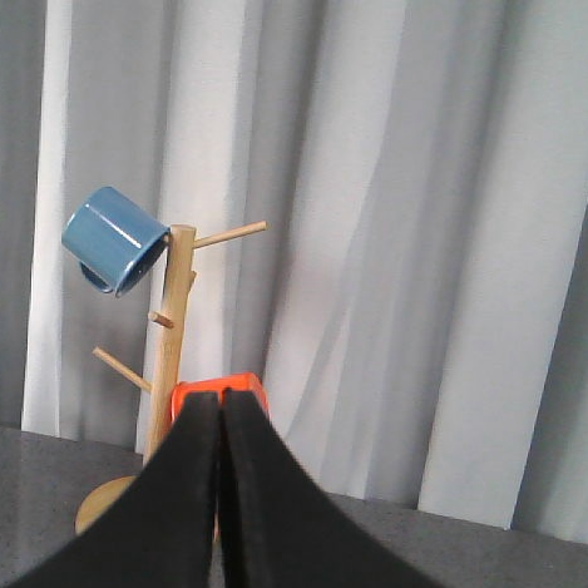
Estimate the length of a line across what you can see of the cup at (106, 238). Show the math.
Physical size ~ 7.8 cm
Endpoints: (73, 214), (148, 269)
Apparent size = sqrt((148 - 73)**2 + (269 - 214)**2) = 93 px
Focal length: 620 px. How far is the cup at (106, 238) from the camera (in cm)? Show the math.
Depth = focal length * physical size / apparent size = 620 * 7.8 / 93 = 52.0 cm
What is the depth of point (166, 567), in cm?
6.1
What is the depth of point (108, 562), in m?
0.062
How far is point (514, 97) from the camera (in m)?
0.544
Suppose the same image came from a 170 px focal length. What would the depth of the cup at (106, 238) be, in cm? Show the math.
Depth = focal length * physical size / apparent size = 170 * 7.8 / 93 = 14.3 cm
